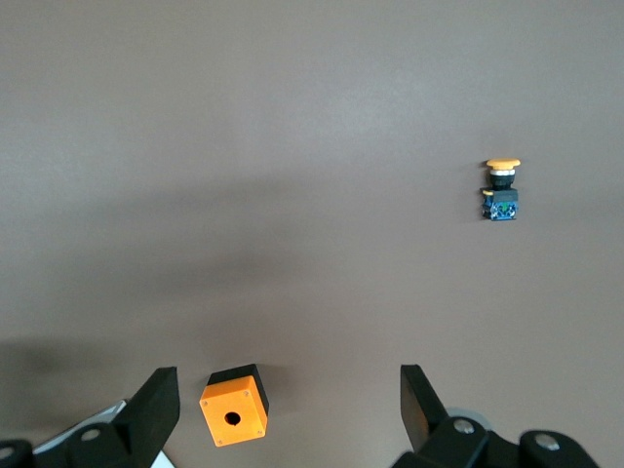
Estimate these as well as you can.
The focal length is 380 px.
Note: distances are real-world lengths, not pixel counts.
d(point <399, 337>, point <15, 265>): 55.7cm
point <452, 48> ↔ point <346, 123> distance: 15.8cm
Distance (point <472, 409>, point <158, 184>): 57.5cm
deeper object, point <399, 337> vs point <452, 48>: point <399, 337>
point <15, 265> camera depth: 52.4cm
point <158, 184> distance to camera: 50.0cm
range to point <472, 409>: 58.6cm
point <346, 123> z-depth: 48.4cm
